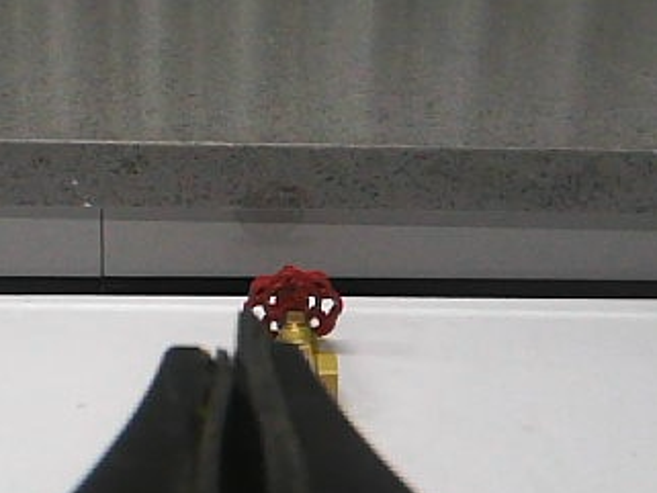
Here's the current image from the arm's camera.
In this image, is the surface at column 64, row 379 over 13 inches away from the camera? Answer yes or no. yes
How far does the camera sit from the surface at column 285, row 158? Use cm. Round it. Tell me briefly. The surface at column 285, row 158 appears at a camera distance of 56 centimeters.
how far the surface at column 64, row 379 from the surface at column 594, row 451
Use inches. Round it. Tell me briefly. The surface at column 64, row 379 and the surface at column 594, row 451 are 10 inches apart.
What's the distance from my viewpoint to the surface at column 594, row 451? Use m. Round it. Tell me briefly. The distance between the lens and the surface at column 594, row 451 is 0.48 meters.
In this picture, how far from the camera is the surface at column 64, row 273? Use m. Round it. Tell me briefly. Looking through the camera, the surface at column 64, row 273 is about 0.59 meters away.
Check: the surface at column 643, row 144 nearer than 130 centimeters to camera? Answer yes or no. yes
